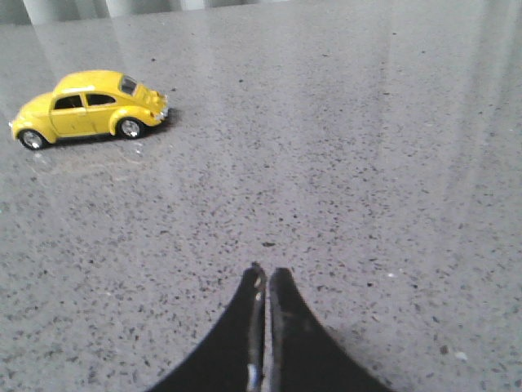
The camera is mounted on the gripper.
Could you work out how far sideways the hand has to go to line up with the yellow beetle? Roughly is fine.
left 116 mm
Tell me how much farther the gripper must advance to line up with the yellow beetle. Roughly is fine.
182 mm
